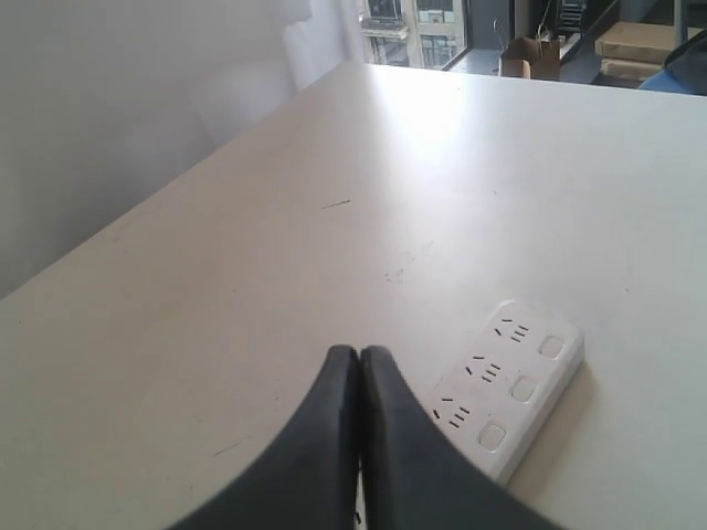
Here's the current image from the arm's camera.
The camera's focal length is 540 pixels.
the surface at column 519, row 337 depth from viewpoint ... 0.385 metres
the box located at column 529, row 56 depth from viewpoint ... 1.644 metres
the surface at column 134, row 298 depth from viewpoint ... 0.552 metres
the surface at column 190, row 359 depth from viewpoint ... 0.471 metres
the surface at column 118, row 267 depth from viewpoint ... 0.600 metres
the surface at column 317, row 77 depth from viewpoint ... 0.929 metres
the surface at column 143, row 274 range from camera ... 0.581 metres
